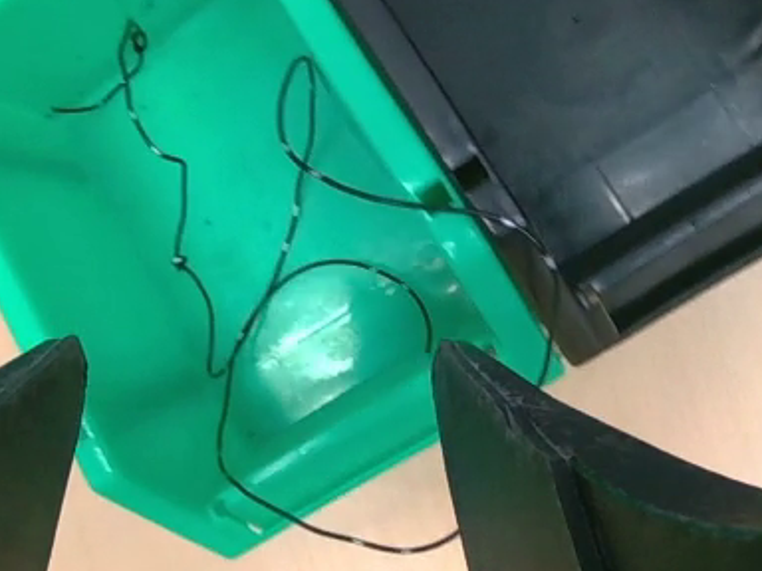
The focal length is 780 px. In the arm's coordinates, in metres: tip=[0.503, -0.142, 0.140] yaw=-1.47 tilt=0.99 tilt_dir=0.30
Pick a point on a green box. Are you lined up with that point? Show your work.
Green box: at (64, 207)
Where the gripper would land if lowered straight down: (372, 339)
Offset right in the picture ~ -0.099 m
Offset up in the picture ~ 0.046 m
Picture right, in the arm's axes = (cos(yaw), sin(yaw)) = (cos(-1.47), sin(-1.47)) = (0.101, -0.995)
Picture up, in the arm's axes = (-sin(yaw), cos(yaw)) = (0.995, 0.101)
Move = offset right * picture right + offset up * picture up = -0.099 * (0.101, -0.995) + 0.046 * (0.995, 0.101) = (0.036, 0.103) m
Target = tip + move = (0.503, -0.142) + (0.036, 0.103) = (0.539, -0.039) m
Length of the move = sqrt(0.036**2 + 0.103**2) = 0.109 m
Lined up (within 0.02 m)? 0.109 >= 0.02, so no
